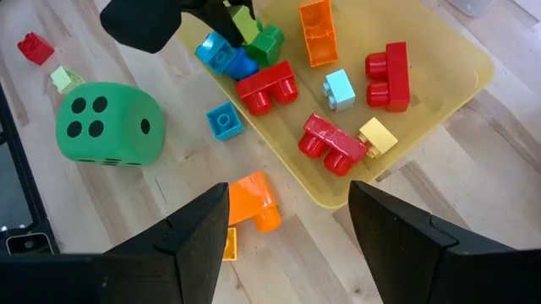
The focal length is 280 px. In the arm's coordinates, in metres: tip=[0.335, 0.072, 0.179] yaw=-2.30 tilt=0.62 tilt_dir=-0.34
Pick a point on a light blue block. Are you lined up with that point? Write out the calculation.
Light blue block: pixel (336, 85)
Going straight down, the gripper lands at: (326, 206)
Gap right in the picture ~ 0.017 m
Gap up in the picture ~ 0.118 m
Picture right, in the arm's axes = (cos(yaw), sin(yaw)) = (cos(-2.30), sin(-2.30)) = (-0.666, -0.746)
Picture up, in the arm's axes = (-sin(yaw), cos(yaw)) = (0.746, -0.666)
Move = gap right * picture right + gap up * picture up = 0.017 * (-0.666, -0.746) + 0.118 * (0.746, -0.666) = (0.077, -0.091) m
Target = tip + move = (0.335, 0.072) + (0.077, -0.091) = (0.412, -0.019) m
Length of the move = sqrt(0.077**2 + (-0.091)**2) = 0.119 m
Lined up (within 0.02 m)? 0.119 >= 0.02, so no
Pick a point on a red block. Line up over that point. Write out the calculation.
Red block: pixel (271, 83)
Going straight down, the gripper lands at: (326, 206)
Gap right in the picture ~ -0.050 m
Gap up in the picture ~ 0.126 m
Picture right, in the arm's axes = (cos(yaw), sin(yaw)) = (cos(-2.30), sin(-2.30)) = (-0.666, -0.746)
Picture up, in the arm's axes = (-sin(yaw), cos(yaw)) = (0.746, -0.666)
Move = gap right * picture right + gap up * picture up = -0.050 * (-0.666, -0.746) + 0.126 * (0.746, -0.666) = (0.127, -0.047) m
Target = tip + move = (0.335, 0.072) + (0.127, -0.047) = (0.462, 0.025) m
Length of the move = sqrt(0.127**2 + (-0.047)**2) = 0.135 m
Lined up before the move (within 0.02 m)? 0.135 >= 0.02, so no
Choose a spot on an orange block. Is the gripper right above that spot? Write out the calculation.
Orange block: pixel (316, 15)
Going straight down, the gripper lands at: (326, 206)
Gap right in the picture ~ 0.001 m
Gap up in the picture ~ 0.188 m
Picture right, in the arm's axes = (cos(yaw), sin(yaw)) = (cos(-2.30), sin(-2.30)) = (-0.666, -0.746)
Picture up, in the arm's axes = (-sin(yaw), cos(yaw)) = (0.746, -0.666)
Move = gap right * picture right + gap up * picture up = 0.001 * (-0.666, -0.746) + 0.188 * (0.746, -0.666) = (0.140, -0.126) m
Target = tip + move = (0.335, 0.072) + (0.140, -0.126) = (0.475, -0.054) m
Length of the move = sqrt(0.140**2 + (-0.126)**2) = 0.188 m
Lined up (within 0.02 m)? 0.188 >= 0.02, so no
